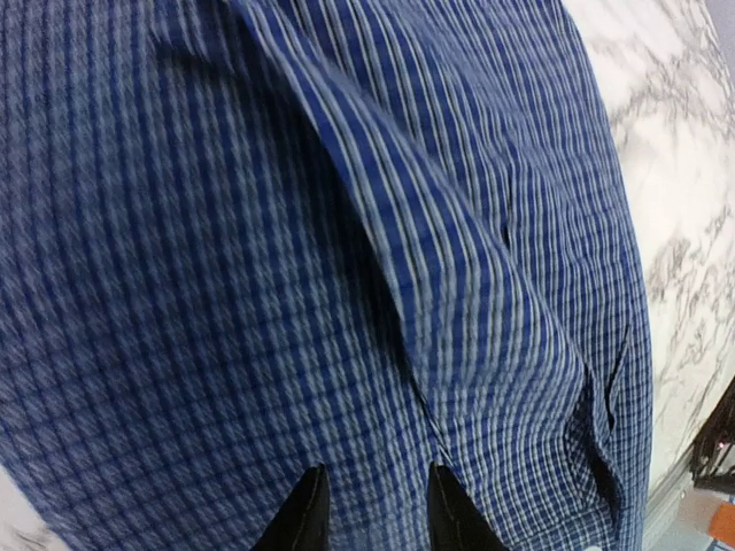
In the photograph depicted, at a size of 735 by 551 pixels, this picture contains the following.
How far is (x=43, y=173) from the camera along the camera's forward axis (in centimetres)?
7.7

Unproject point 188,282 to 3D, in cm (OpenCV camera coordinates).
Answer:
(-5.1, 0.0, 9.8)

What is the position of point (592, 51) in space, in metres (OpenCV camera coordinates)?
(0.130, -0.139, 0.178)

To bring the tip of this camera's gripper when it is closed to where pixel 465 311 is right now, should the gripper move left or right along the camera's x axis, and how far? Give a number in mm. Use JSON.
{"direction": "right", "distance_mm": 27}

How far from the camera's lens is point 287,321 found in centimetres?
10.9

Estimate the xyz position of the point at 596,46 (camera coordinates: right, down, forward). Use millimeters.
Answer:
(136, -145, 180)

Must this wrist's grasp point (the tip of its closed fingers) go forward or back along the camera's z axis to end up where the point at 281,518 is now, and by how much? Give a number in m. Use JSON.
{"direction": "back", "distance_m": 0.026}

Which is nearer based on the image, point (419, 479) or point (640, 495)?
point (419, 479)

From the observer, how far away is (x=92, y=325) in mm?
87

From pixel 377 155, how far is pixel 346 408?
7.7 centimetres

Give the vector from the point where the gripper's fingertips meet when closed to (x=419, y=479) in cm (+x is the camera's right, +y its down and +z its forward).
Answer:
(1.7, 2.3, 4.4)

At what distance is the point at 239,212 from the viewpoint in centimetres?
10.1

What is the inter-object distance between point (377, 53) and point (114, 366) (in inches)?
4.73

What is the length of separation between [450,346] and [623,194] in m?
0.130

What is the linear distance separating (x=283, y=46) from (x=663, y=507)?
0.484 m

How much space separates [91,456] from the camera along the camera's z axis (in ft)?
0.283

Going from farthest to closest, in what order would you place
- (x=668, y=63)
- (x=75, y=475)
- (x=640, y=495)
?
(x=668, y=63)
(x=640, y=495)
(x=75, y=475)

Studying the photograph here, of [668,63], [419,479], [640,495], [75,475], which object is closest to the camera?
[75,475]

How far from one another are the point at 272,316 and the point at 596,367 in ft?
0.513

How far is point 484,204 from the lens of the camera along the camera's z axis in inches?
5.05

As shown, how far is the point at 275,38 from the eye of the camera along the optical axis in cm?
9.4

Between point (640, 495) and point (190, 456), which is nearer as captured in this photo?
point (190, 456)

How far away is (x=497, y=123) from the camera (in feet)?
0.427

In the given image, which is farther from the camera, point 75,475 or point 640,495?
point 640,495

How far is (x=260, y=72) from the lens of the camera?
0.315ft

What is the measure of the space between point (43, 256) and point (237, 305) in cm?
6.0

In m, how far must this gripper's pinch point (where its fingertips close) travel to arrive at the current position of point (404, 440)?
0.038
